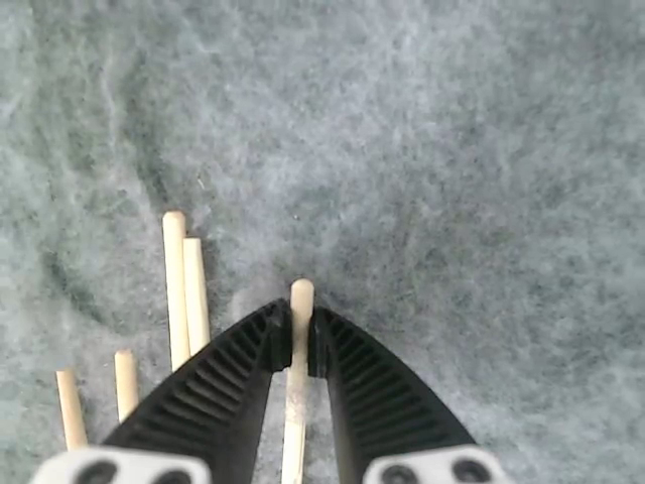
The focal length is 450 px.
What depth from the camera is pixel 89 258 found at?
0.449 ft

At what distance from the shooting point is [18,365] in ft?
0.482

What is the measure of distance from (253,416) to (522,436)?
0.234 ft

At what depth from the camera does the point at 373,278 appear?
12.1 cm

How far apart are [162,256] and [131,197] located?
1.9 cm

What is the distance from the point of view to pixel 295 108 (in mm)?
119

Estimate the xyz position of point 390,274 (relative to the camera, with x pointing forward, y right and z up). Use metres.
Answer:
(0.120, 0.015, -0.009)

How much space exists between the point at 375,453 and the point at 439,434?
0.042ft

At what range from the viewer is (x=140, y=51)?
12.6 cm

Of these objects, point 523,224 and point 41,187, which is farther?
point 41,187

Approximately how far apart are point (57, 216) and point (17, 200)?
0.048ft

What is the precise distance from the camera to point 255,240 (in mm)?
126

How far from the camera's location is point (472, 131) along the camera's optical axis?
0.368 ft

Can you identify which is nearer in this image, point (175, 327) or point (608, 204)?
point (608, 204)

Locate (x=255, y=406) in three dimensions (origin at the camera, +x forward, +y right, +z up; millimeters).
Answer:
(99, -17, -36)

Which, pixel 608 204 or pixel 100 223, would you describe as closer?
pixel 608 204

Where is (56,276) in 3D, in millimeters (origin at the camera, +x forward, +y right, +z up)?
(140, -84, -10)

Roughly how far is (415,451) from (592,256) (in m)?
0.066

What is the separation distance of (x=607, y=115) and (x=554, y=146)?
0.013m

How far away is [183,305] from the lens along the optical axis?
12.8cm

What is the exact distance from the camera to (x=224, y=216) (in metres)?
0.127
